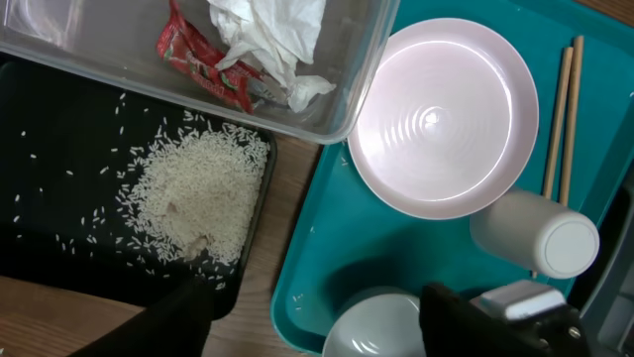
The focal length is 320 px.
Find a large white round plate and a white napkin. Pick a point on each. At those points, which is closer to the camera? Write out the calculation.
Large white round plate: at (443, 135), depth ≈ 32.0 cm
White napkin: at (269, 29), depth ≈ 25.1 cm
Comparison: 25.1 < 32.0
Closer: white napkin
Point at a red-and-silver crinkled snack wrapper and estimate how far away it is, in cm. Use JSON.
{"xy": [185, 50], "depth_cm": 24.8}
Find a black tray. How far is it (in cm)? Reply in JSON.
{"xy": [57, 105], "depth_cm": 29.1}
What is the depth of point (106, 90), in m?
0.292
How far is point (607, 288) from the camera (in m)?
0.317
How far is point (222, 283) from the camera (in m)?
0.326
